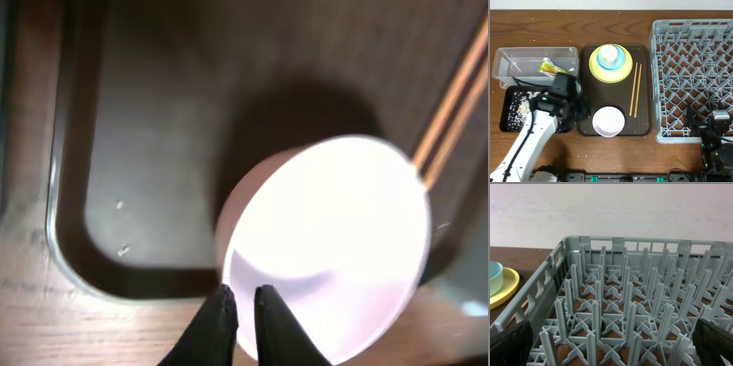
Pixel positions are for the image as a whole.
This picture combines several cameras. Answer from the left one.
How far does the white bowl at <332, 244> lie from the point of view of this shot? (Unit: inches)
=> Around 8.8 inches
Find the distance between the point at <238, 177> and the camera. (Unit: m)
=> Around 0.189 meters
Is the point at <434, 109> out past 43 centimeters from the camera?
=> No
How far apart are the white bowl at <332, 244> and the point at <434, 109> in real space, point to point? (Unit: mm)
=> Around 113 millimeters
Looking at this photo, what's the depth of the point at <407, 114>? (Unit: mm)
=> Around 218 millimeters
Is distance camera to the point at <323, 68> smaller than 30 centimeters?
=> Yes
